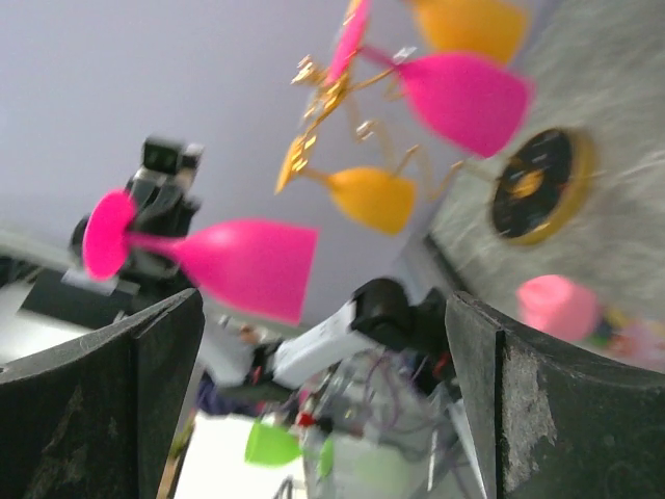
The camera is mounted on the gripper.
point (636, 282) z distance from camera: 35.8 cm
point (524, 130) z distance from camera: 60.6 cm
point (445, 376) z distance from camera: 55.7 cm
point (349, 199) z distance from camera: 52.2 cm
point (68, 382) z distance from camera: 7.0 cm
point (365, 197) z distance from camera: 51.9 cm
